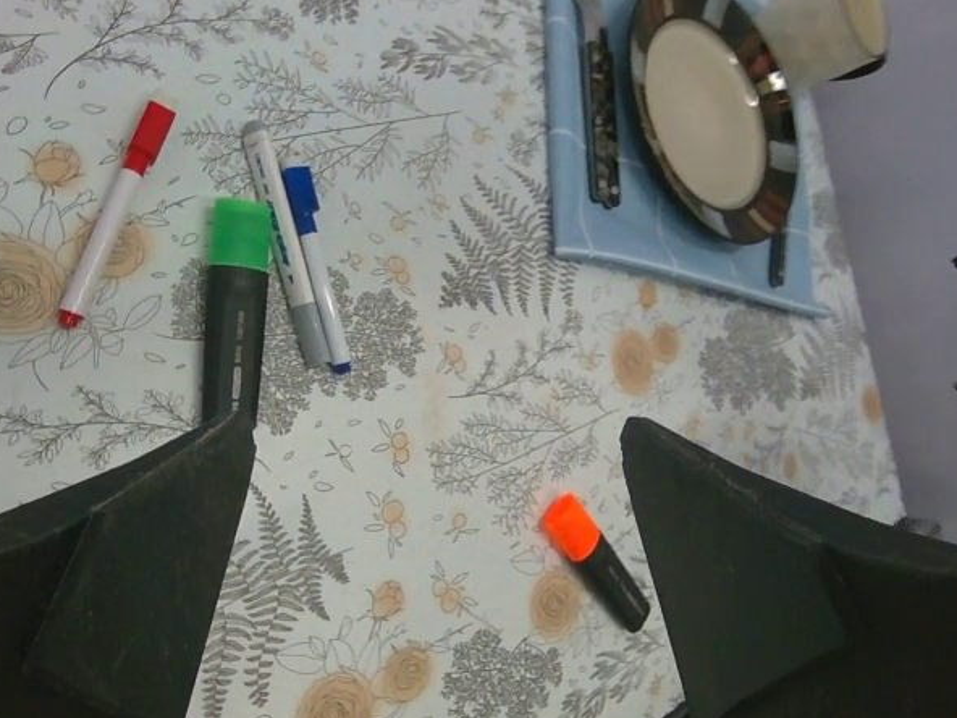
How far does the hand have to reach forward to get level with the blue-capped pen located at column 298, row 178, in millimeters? 182
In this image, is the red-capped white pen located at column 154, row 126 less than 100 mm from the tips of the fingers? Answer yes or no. no
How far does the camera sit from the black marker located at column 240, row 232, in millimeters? 286
